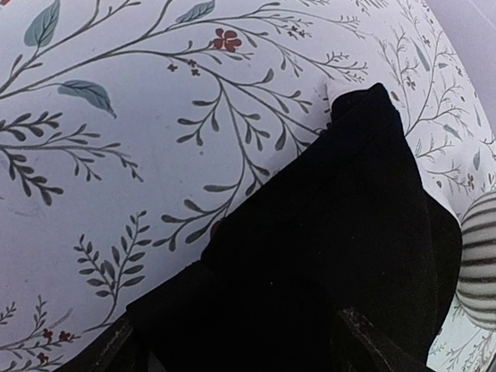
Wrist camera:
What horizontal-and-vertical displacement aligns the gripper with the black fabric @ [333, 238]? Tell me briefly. The offset is 4.4 centimeters to the right and 0.3 centimeters up.
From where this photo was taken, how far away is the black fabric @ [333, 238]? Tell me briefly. I'd estimate 12.1 centimeters.
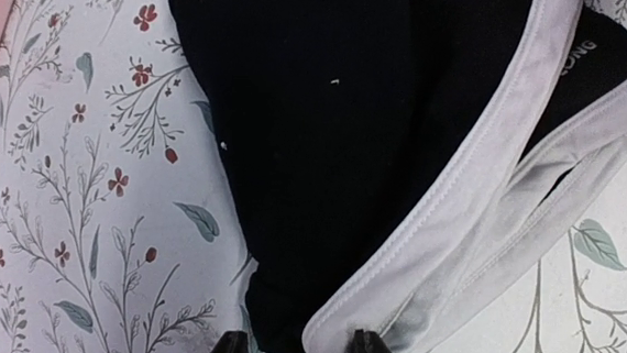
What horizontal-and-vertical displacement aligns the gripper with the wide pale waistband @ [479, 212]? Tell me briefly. The offset is 5.9 centimeters to the right and 2.2 centimeters up.
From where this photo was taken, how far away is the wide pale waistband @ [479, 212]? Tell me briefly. I'd estimate 11.4 centimeters.
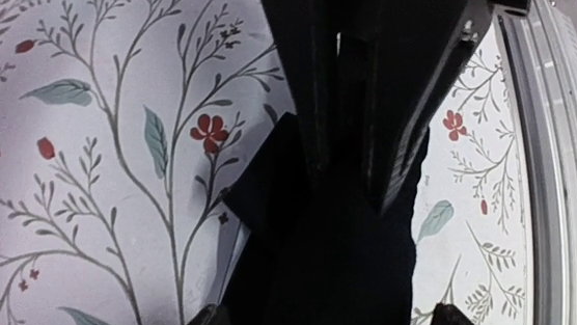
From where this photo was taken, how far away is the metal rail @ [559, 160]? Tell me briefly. I'd estimate 23.3 centimeters.
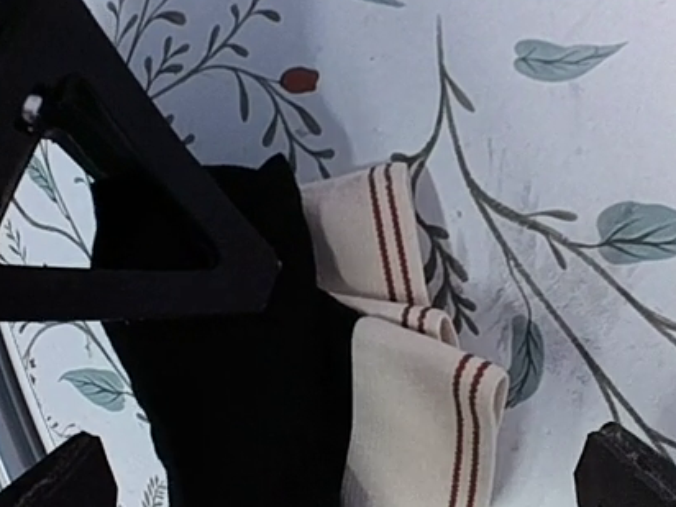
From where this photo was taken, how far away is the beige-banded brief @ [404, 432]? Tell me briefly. I'd estimate 11.6 centimeters.
